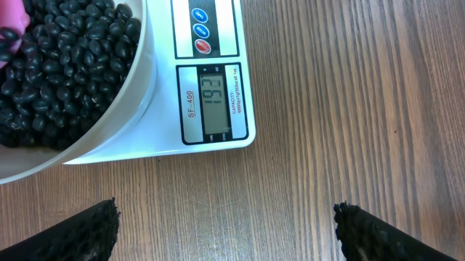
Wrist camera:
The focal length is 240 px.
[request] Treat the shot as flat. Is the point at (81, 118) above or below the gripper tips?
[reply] Above.
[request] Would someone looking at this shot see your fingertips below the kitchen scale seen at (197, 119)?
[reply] Yes.
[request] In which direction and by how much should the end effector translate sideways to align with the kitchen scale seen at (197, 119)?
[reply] Left by 29 mm.
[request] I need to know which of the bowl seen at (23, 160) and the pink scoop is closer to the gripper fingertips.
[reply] The bowl.
